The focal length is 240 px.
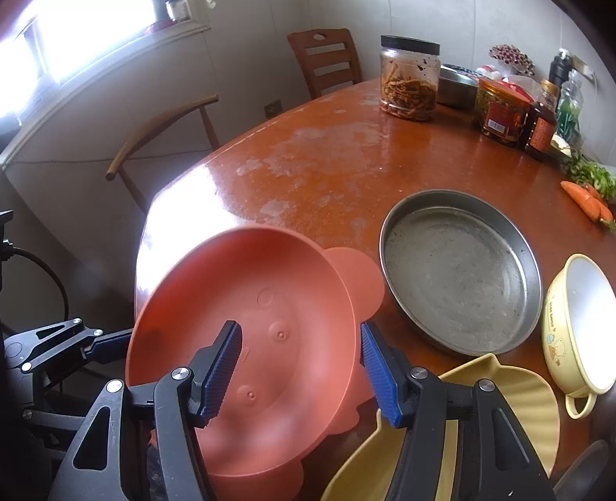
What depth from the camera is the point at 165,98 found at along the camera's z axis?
66.2 cm

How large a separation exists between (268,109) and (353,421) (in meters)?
1.30

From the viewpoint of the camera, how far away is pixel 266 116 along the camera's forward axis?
110.0 cm

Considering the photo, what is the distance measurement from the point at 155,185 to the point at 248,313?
0.90 metres

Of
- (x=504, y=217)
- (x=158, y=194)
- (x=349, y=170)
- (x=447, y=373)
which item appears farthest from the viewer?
(x=158, y=194)

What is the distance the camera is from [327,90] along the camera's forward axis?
1.07 metres

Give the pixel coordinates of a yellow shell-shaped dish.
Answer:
(518, 394)

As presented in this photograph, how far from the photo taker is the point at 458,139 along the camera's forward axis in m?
0.28

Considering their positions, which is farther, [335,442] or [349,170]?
[349,170]

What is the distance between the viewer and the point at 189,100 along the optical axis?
0.74 metres

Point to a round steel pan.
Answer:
(459, 269)

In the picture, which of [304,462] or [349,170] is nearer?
[304,462]

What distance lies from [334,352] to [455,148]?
0.31 meters

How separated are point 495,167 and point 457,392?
30.8 centimetres

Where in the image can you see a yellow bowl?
(580, 324)

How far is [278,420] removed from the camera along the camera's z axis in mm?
103

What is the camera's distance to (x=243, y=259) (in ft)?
0.52

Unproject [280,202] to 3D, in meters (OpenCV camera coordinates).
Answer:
(-0.025, -0.045, 0.223)

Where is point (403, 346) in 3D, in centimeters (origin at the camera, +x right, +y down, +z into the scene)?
(6.0, 5.9, 13.2)

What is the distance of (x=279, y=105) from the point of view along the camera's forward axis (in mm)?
1120
